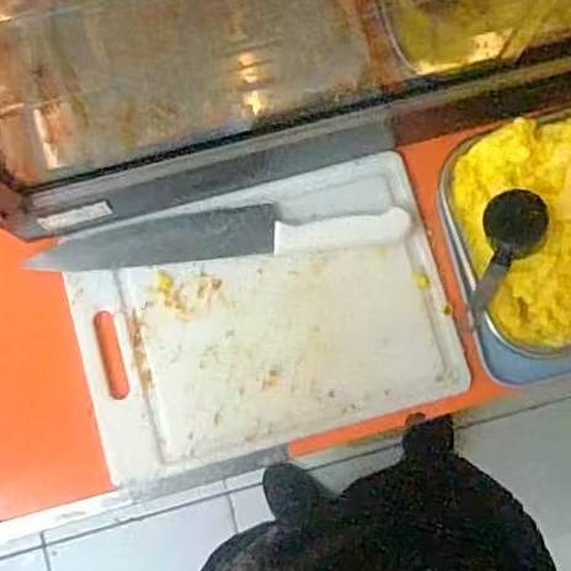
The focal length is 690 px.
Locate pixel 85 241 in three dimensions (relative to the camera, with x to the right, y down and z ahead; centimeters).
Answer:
(-19.3, -4.2, 66.6)

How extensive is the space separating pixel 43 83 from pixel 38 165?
0.221ft

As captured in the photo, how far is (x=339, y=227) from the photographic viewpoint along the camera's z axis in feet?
2.199

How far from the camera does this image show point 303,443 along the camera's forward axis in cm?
64.4

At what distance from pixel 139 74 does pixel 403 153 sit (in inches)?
10.39

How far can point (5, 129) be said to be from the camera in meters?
0.556

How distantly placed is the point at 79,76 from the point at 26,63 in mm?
44

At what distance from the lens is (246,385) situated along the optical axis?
653 mm

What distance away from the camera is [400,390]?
2.152ft

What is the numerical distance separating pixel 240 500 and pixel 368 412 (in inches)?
5.65

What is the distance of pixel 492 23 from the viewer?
63.3cm

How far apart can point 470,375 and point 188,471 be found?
0.280 m

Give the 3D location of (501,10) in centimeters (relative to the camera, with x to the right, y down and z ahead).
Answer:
(19.4, -24.7, 62.8)

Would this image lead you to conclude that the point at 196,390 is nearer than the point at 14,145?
No

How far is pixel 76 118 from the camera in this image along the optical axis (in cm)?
58.6

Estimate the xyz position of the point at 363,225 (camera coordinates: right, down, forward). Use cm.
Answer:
(7.5, -5.7, 67.2)

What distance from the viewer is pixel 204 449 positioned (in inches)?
25.21

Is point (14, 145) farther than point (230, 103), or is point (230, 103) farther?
point (230, 103)

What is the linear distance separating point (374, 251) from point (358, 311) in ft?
0.200

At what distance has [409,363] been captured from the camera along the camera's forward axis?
0.663m
